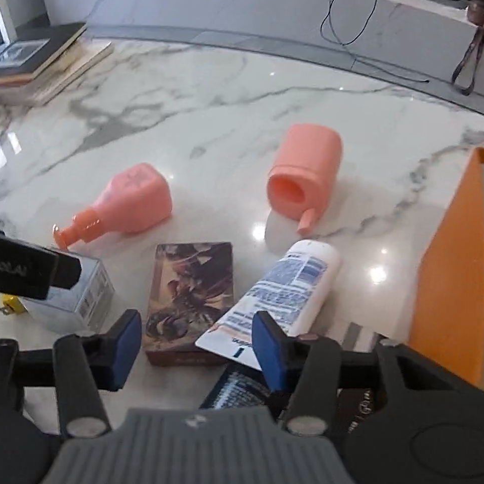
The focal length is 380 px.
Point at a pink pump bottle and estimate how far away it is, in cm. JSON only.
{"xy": [126, 201], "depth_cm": 29.4}
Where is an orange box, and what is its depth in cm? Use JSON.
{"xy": [450, 273], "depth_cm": 18.1}
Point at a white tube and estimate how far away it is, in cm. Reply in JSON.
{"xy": [277, 293], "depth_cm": 22.6}
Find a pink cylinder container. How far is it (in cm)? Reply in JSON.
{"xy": [305, 178], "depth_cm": 27.7}
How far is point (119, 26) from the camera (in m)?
1.975
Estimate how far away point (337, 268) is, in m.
0.247
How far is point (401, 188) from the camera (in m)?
0.330
